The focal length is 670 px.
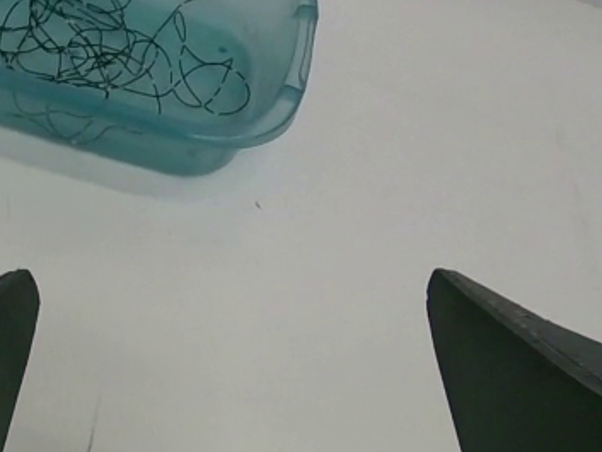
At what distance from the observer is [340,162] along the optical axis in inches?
22.68

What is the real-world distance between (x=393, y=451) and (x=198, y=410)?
0.430ft

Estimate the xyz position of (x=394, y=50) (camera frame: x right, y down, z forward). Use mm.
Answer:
(94, -179, 686)

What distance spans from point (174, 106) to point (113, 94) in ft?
0.169

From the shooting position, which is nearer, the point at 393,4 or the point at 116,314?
the point at 116,314

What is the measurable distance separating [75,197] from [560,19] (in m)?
0.620

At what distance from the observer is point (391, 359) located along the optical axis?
0.486 m

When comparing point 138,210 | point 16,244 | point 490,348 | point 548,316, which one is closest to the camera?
point 490,348

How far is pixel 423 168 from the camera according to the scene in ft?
1.978

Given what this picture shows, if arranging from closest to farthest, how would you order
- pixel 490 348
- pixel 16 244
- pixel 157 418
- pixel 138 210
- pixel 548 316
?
1. pixel 490 348
2. pixel 157 418
3. pixel 16 244
4. pixel 138 210
5. pixel 548 316

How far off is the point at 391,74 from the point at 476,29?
0.150 metres

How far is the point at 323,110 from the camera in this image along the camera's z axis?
0.605 m

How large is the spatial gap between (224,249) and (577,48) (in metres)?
0.524

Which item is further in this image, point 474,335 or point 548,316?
point 548,316

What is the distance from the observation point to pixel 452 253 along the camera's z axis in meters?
0.558

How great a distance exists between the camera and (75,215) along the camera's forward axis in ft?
1.533

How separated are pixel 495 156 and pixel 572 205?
0.081m

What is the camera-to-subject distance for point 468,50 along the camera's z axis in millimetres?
723

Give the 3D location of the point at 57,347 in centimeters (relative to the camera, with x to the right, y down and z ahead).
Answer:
(-15.5, 7.7, 41.3)

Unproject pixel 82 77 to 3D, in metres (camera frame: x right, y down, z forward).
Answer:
(-0.181, -0.123, 0.536)

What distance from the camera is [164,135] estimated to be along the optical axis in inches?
17.18

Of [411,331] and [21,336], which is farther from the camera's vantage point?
[411,331]

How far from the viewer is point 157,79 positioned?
561 millimetres
